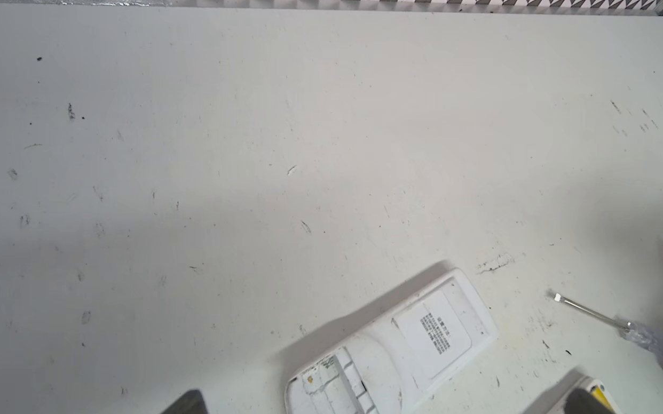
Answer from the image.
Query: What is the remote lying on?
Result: table
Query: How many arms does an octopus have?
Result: eight arms
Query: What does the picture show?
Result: A white remote control lies face down with its battery compartment open on a scuffed white table, with a small screwdriver and part of another object to the right.
Query: Is the spot at [649, 136] farther from the camera than the screwdriver at [643, 338], or is it the other way around?
Result: the spot at [649, 136]
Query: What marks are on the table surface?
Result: dark scuffs and specks
